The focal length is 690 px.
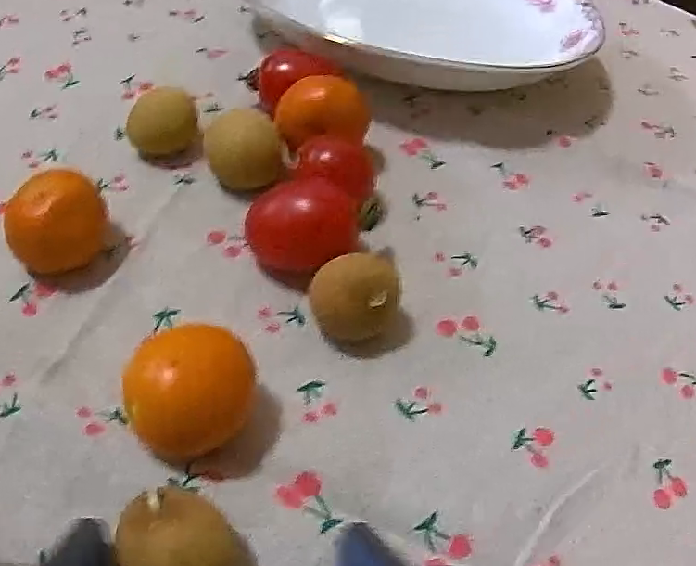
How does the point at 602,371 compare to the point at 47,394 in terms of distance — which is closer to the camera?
the point at 47,394

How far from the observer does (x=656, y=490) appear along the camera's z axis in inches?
7.35

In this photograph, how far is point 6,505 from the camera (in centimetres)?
15.6

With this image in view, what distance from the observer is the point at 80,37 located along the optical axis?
304 mm

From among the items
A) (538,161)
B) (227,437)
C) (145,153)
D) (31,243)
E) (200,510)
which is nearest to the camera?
(200,510)

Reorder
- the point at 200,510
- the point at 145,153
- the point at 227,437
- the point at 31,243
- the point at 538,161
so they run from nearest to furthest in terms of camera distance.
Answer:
the point at 200,510
the point at 227,437
the point at 31,243
the point at 145,153
the point at 538,161

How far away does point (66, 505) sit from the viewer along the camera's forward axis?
0.159 meters

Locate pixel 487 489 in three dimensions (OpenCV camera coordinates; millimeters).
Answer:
(39, 55, 180)

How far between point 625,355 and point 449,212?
0.266 feet

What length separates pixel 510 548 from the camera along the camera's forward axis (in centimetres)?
16.9

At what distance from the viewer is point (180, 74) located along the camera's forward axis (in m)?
0.290

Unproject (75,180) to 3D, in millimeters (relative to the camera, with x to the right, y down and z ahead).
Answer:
(-83, -33, 201)

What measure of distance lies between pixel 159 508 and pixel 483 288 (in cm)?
13.3

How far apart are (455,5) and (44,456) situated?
0.308m

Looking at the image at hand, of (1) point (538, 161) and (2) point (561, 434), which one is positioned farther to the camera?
(1) point (538, 161)

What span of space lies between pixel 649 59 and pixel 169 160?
28.8cm

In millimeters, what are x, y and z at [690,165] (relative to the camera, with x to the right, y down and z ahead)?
(166, -60, 301)

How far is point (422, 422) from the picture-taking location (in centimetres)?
19.2

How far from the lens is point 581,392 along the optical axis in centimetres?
20.7

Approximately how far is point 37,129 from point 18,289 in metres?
0.086

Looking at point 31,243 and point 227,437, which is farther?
point 31,243

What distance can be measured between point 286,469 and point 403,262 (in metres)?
0.086

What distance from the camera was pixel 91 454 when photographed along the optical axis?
0.550ft
